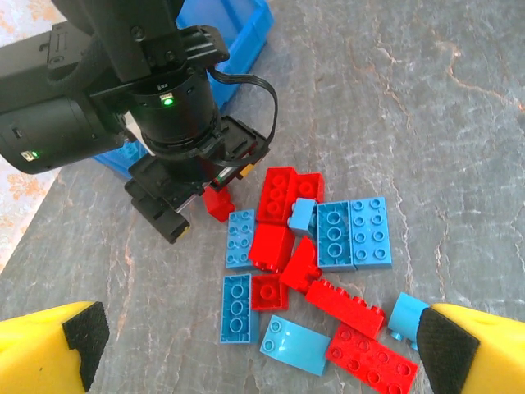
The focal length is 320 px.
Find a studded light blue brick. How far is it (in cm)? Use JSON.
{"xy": [294, 345], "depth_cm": 26.7}
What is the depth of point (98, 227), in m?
0.486
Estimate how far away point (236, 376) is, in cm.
30.6
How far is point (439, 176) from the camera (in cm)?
30.7
